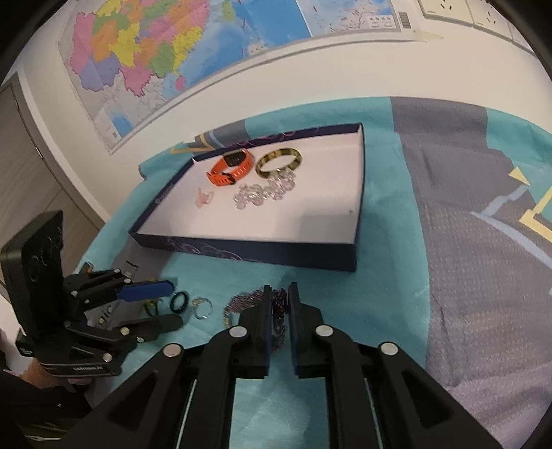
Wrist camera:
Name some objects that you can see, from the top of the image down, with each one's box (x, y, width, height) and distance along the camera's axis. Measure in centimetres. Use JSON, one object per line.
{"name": "yellow black bangle", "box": [255, 148, 47, 31], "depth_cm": 28.1}
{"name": "orange wristband", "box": [206, 149, 48, 38], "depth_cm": 29.6}
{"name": "pink hair clip", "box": [195, 188, 19, 21], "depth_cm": 28.1}
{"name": "silver ring", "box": [223, 312, 10, 17], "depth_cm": 14.8}

